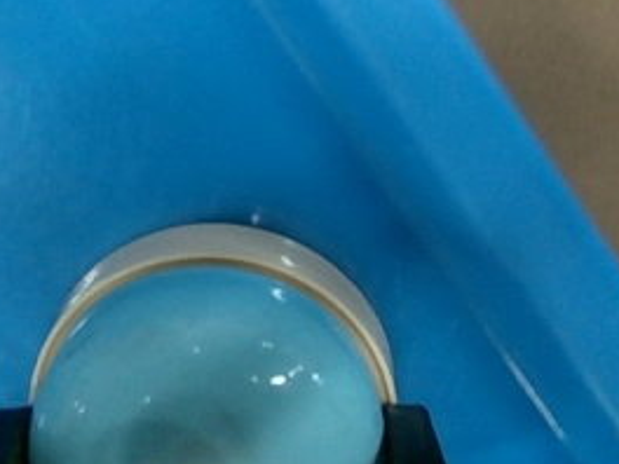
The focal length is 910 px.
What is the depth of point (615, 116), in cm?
15.4
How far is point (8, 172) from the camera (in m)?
0.162
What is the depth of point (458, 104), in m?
0.122
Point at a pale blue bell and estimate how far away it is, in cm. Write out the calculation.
Position in the image: (207, 434)
Endpoints: (32, 419), (383, 433)
Size in pixels = √((383 − 32)² + (433 − 419)²) = 351 px
True size ≈ 5.5 cm
Distance from the camera = focal length × true size ÷ size in pixels = 910 × 5.5 ÷ 351 = 14.3 cm
